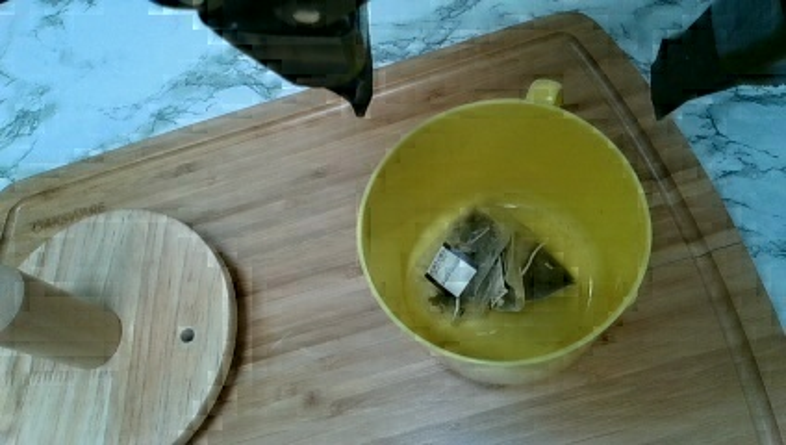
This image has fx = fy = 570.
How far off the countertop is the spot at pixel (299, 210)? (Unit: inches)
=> 0.7
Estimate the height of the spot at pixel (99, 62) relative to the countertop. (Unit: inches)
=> 0.0
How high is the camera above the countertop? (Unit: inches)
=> 11.7
